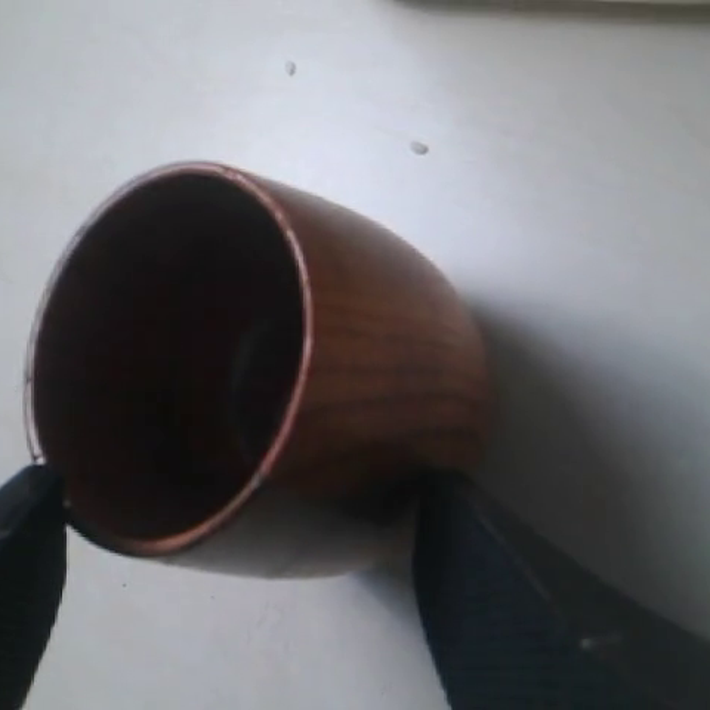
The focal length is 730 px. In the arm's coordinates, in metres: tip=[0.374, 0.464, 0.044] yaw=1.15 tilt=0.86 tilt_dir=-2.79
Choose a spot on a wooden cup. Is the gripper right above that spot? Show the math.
Wooden cup: pixel (253, 366)
Where the gripper would land: (245, 517)
Offset right in the image ≈ -0.033 m
Offset up in the image ≈ 0.034 m
Image right, in the arm's axes = (cos(yaw), sin(yaw)) = (cos(1.15), sin(1.15)) = (0.408, 0.913)
Image up, in the arm's axes = (-sin(yaw), cos(yaw)) = (-0.913, 0.408)
Move = offset right × image right + offset up × image up = -0.033 × (0.408, 0.913) + 0.034 × (-0.913, 0.408) = (-0.045, -0.016) m
New position = tip + move = (0.374, 0.464) + (-0.045, -0.016) = (0.329, 0.448) m
Length of the move = √((-0.045)² + (-0.016)²) = 0.048 m
Lined up (within 0.02 m)? 0.048 ≥ 0.02, so no
